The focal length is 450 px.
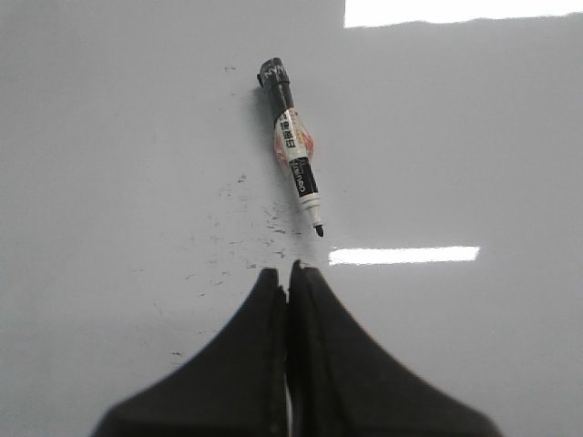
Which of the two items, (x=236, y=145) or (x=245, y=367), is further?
(x=236, y=145)

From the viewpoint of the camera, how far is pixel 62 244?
1.115 feet

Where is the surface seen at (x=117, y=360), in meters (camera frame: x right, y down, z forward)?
(-0.125, 0.116, 0.321)

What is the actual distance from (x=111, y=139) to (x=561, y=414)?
38.3 centimetres

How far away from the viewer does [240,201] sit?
342 millimetres

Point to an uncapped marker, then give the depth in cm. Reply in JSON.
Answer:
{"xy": [291, 146], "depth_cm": 32.3}

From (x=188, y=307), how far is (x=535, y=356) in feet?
0.815

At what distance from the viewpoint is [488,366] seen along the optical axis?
31.5cm

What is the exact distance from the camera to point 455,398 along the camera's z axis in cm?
31.1

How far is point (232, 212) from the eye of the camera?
0.341 m

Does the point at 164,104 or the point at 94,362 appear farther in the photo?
the point at 164,104

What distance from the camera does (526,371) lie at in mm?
313

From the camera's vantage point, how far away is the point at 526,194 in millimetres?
339

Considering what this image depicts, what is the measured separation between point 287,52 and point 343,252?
0.168 metres

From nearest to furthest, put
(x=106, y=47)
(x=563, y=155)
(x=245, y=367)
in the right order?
(x=245, y=367) → (x=563, y=155) → (x=106, y=47)

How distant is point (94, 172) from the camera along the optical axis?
34.9cm

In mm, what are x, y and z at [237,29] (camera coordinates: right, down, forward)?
(-45, -139, 368)
